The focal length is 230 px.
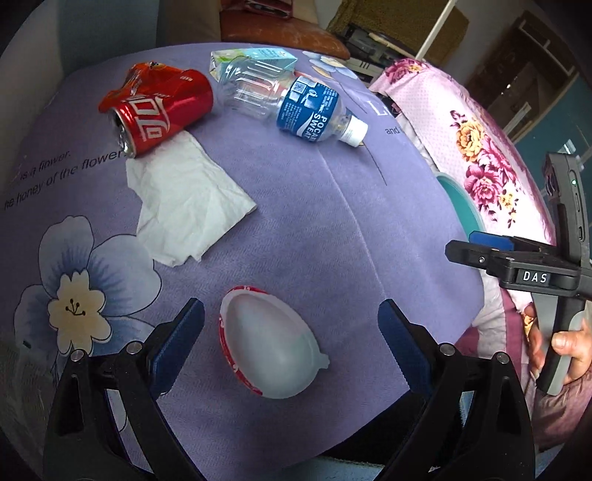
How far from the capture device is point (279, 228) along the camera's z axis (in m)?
0.179

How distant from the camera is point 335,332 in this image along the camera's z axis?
0.156 metres

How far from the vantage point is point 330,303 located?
165 mm

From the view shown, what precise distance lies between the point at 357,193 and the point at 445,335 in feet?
0.596

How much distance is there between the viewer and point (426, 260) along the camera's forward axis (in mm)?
216

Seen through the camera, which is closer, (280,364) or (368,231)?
(280,364)

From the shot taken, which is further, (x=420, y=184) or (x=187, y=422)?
(x=420, y=184)

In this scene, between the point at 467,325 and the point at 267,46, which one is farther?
the point at 267,46

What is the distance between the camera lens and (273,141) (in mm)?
219

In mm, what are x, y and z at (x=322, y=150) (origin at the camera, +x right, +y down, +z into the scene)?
(36, -99, 233)

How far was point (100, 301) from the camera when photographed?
0.374 feet

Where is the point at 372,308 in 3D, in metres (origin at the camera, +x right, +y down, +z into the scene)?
(0.069, 0.056, 0.174)

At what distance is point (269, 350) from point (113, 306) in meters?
0.111

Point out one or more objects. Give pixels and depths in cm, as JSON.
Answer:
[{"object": "crushed red can", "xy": [159, 107], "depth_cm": 14.0}, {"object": "purple flowered tablecloth", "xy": [315, 207], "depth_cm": 19.8}, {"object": "pale green carton", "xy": [265, 54], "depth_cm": 25.0}, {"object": "blue label", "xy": [292, 99], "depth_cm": 18.3}, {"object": "white tissue", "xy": [184, 199], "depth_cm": 15.1}]

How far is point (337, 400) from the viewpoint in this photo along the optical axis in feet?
0.440

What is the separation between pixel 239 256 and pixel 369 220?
12.8 cm

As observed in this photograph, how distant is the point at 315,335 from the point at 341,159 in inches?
7.19

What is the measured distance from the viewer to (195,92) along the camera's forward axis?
160 millimetres
